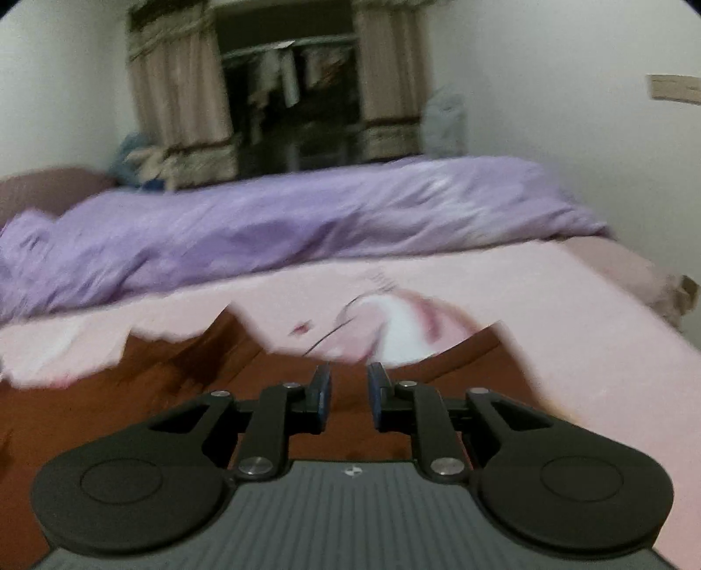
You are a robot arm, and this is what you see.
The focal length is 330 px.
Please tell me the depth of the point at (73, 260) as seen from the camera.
I'd say 0.633 meters.
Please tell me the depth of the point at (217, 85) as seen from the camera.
I'd say 1.986 meters.
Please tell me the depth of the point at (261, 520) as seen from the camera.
I'd say 0.042 meters.
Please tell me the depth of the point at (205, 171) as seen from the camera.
I'd say 2.140 meters.
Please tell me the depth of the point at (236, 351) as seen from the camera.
I'd say 0.310 meters.
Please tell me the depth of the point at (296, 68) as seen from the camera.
I'd say 2.476 meters.
